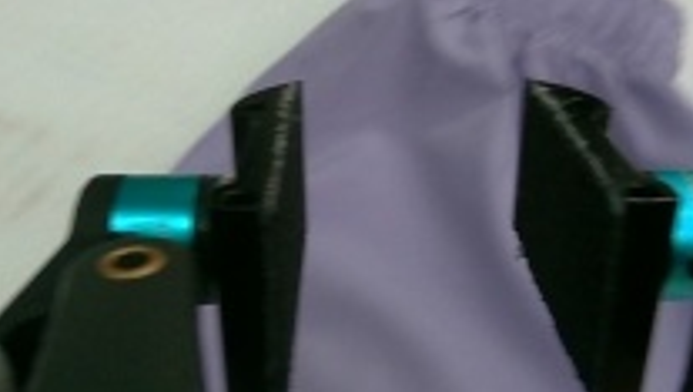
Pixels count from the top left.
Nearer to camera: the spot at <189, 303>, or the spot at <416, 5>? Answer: spot at <189, 303>
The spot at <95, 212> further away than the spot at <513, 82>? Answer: no
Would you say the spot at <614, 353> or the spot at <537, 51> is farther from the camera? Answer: spot at <537, 51>
